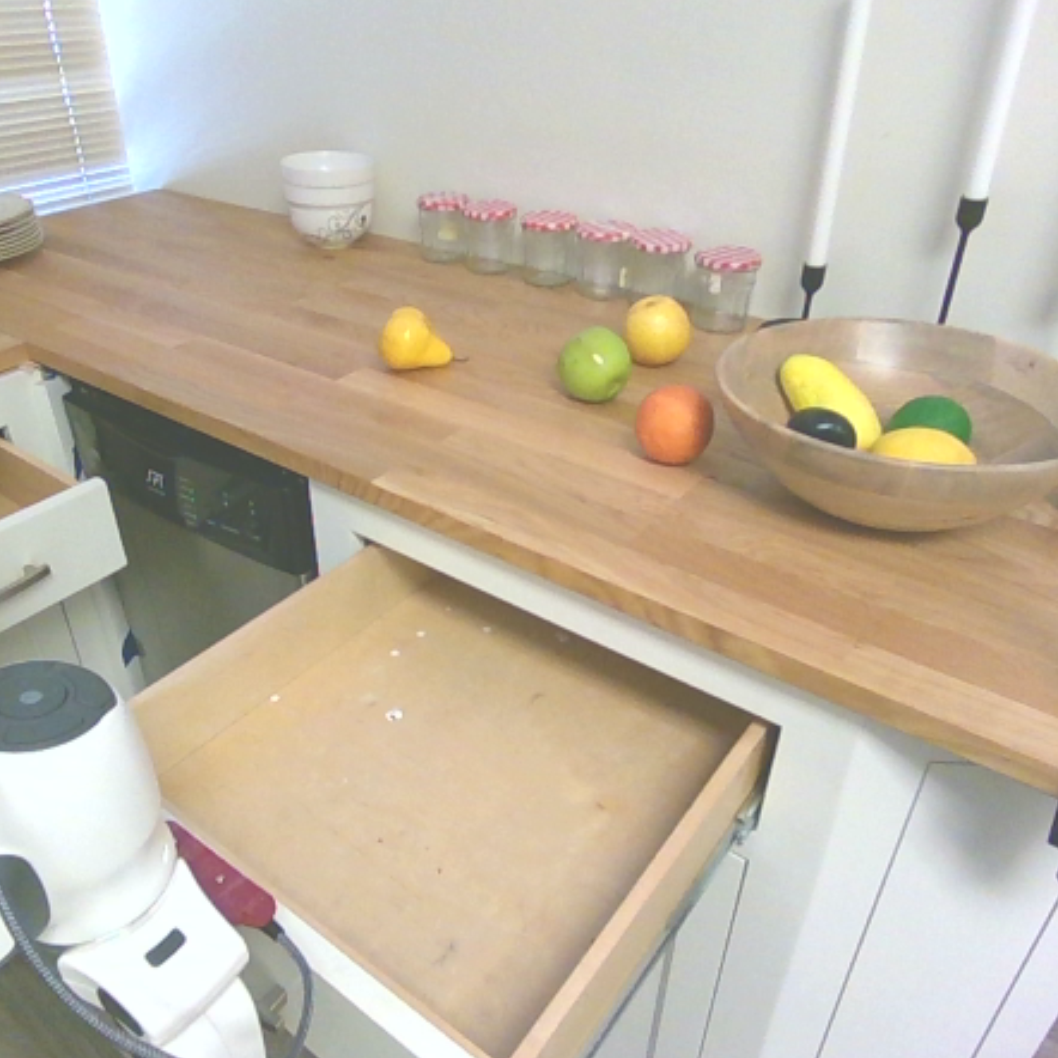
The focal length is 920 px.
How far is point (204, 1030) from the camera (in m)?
0.478
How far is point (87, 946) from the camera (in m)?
0.468
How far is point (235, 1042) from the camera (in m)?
0.491
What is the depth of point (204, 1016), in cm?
48.1
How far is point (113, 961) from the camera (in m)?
0.471
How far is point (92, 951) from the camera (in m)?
0.470
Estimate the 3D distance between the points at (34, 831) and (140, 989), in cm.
11.0
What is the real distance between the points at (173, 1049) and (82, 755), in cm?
16.9
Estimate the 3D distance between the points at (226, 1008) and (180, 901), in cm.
6.0
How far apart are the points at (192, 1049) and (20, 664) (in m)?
0.216
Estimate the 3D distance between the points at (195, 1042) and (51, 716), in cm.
19.4
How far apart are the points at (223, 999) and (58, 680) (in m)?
0.195
